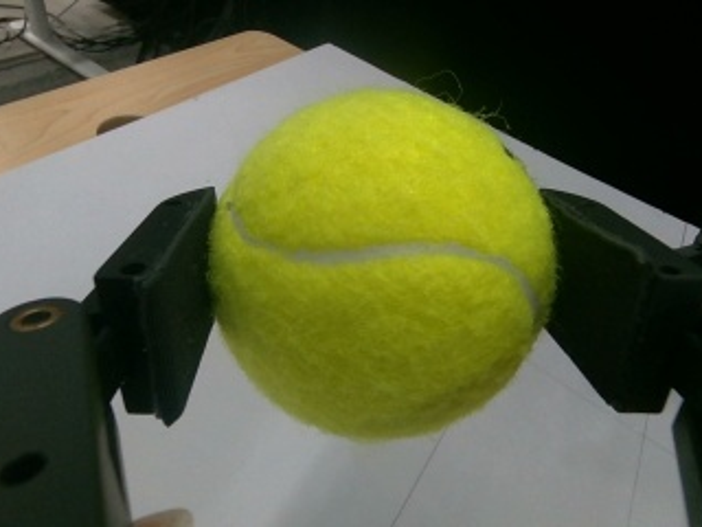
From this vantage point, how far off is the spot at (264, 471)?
Approximately 20.6 cm
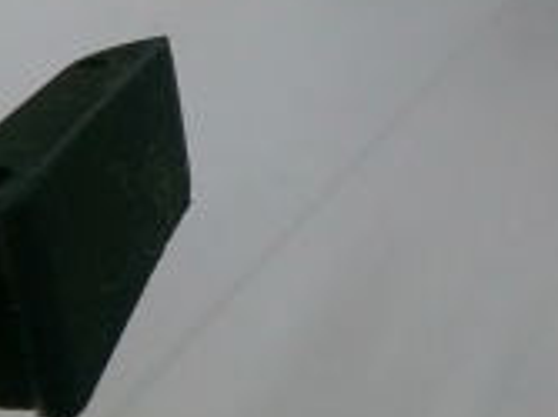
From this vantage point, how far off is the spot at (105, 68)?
Approximately 9.2 cm
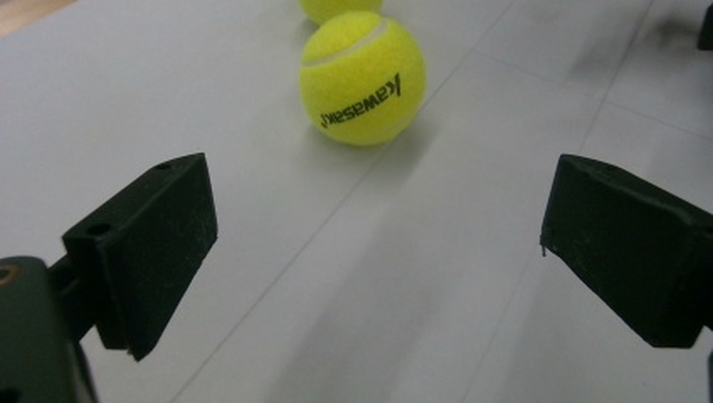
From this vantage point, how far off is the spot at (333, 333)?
Approximately 15.4 cm
